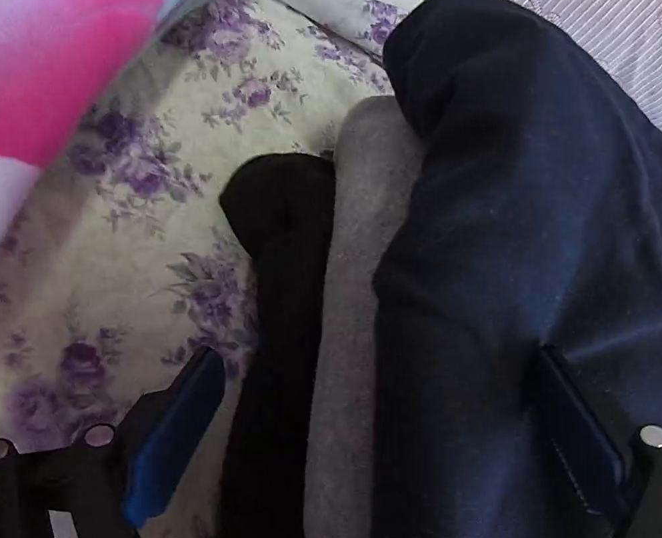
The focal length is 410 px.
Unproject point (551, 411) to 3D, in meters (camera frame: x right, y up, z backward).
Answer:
(0.055, -0.038, -0.090)

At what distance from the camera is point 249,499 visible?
13.3 centimetres

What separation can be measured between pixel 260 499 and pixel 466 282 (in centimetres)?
10.6

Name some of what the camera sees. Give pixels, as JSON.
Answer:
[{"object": "purple-flowered bedsheet", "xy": [147, 203]}]

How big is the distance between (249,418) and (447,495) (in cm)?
8.9

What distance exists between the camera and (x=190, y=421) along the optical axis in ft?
0.298

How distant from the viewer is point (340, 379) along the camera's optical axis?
0.408 ft

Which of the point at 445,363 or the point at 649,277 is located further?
the point at 649,277

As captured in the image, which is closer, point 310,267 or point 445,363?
point 445,363

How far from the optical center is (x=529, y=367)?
104 mm

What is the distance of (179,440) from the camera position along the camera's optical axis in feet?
0.278

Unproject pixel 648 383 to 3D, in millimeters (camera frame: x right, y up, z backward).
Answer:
(121, -48, -120)

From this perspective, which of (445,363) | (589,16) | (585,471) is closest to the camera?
(585,471)

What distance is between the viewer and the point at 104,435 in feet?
0.238

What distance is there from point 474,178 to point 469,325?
0.043 m

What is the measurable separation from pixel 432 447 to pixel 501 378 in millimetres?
26

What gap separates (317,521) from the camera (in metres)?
0.106

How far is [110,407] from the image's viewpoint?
0.433ft
